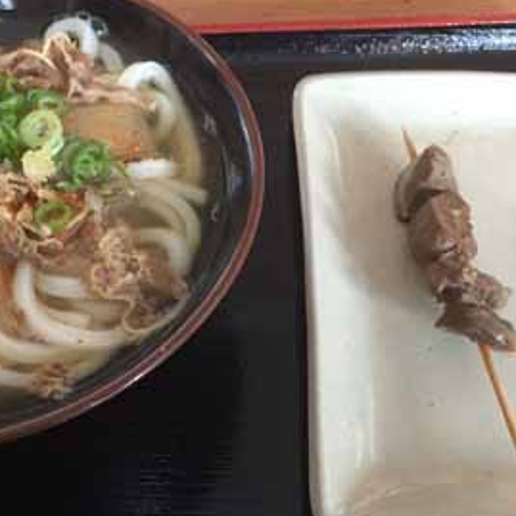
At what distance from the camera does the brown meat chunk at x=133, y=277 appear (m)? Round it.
0.46

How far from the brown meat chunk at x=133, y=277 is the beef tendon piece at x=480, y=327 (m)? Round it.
0.11

